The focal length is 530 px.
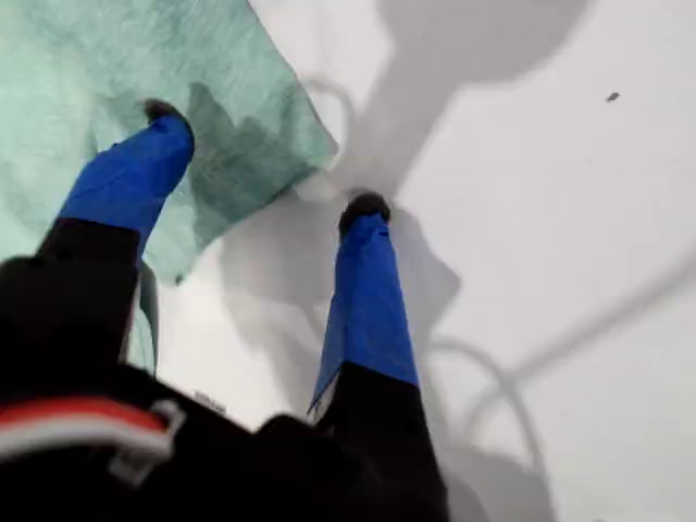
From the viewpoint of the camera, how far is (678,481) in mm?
176

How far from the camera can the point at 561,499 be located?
195 millimetres

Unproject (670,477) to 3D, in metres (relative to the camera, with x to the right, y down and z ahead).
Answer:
(0.107, 0.071, 0.177)

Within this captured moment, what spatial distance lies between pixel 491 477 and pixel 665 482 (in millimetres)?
58

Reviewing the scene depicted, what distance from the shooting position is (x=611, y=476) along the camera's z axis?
0.185 meters

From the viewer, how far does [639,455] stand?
0.179m

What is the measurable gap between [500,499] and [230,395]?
0.429ft

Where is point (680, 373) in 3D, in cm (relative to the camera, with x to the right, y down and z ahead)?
(10.4, 3.5, 16.8)

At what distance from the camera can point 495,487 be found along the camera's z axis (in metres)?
0.206

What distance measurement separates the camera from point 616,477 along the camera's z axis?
18.4cm

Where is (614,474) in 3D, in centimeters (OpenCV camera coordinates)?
(9.2, 7.3, 18.4)

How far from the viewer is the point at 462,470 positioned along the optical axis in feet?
0.694

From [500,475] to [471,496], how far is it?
17mm

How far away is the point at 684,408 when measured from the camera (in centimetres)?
17.0

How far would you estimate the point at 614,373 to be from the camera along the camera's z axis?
176mm
